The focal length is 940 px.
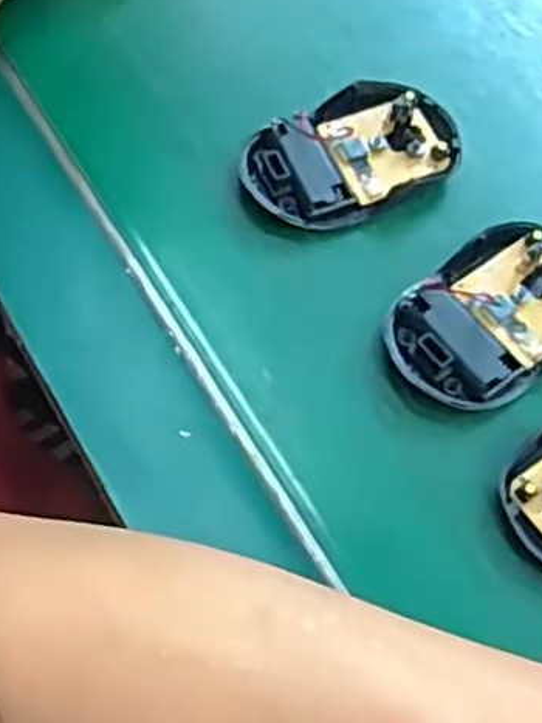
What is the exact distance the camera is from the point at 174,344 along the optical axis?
14.90 inches

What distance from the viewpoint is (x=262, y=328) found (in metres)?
0.41

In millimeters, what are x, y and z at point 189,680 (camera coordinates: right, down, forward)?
(-24, 92, 270)

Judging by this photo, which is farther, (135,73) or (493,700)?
(135,73)

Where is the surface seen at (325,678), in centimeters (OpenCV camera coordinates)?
(1.6, 9.1, 27.0)

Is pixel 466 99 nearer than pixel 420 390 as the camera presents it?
No

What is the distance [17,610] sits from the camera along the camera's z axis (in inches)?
10.62

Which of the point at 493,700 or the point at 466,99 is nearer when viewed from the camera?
the point at 493,700

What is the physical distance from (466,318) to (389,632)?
139 millimetres

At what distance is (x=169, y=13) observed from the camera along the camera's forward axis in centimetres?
45.4

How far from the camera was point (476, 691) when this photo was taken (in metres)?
0.27

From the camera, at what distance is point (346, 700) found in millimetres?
270

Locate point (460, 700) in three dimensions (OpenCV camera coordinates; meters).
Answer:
(0.053, 0.096, 0.269)

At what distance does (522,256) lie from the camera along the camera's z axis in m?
0.40

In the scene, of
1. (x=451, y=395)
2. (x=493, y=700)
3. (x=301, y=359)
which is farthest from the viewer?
(x=301, y=359)

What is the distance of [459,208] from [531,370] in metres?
0.09

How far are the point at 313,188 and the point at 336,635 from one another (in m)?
0.19

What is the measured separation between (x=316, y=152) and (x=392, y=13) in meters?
0.11

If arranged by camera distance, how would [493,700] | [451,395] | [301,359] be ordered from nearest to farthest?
[493,700] → [451,395] → [301,359]

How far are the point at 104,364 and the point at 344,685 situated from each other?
162mm

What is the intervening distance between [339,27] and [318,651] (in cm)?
30.8

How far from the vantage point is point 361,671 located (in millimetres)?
271

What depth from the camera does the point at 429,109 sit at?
0.43m
